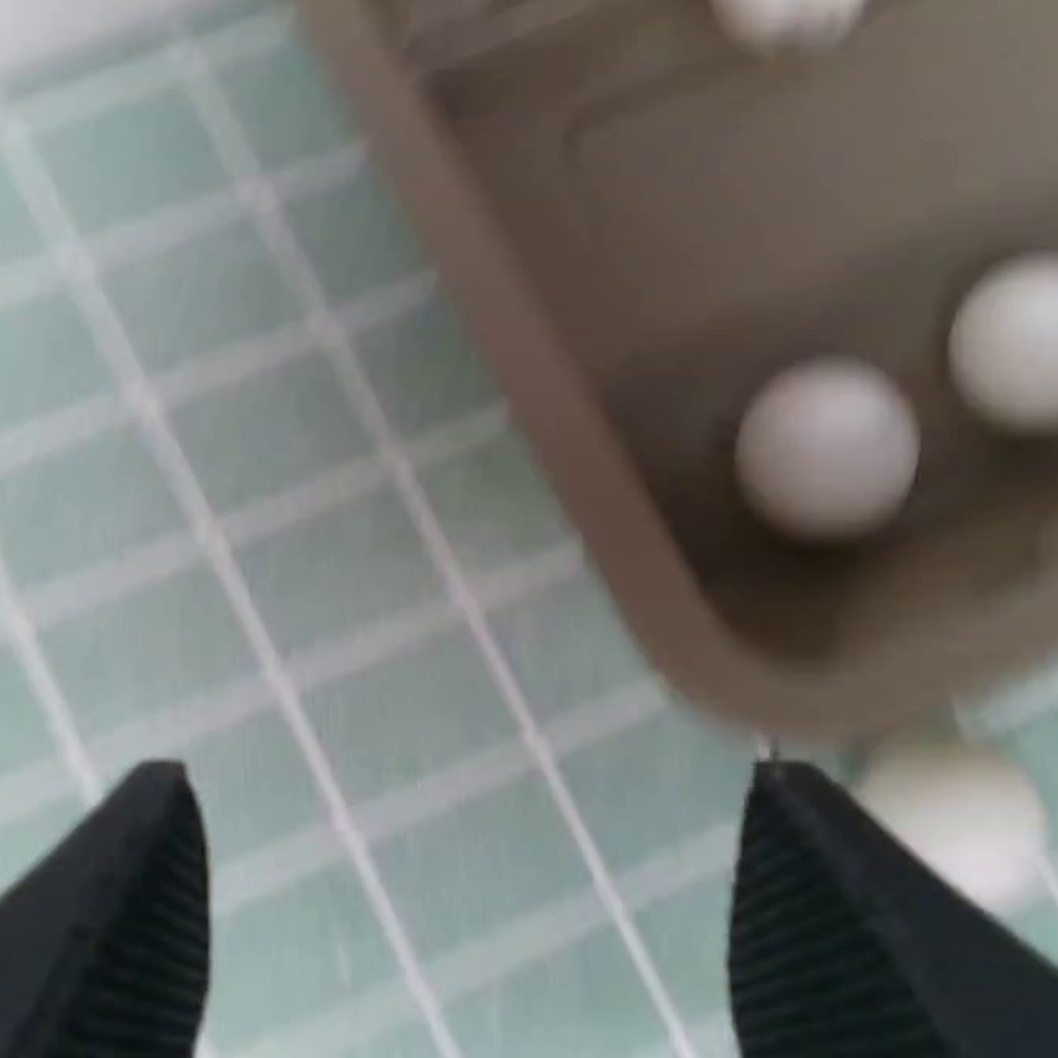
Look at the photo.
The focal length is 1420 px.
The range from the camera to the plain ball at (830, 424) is 12 inches.
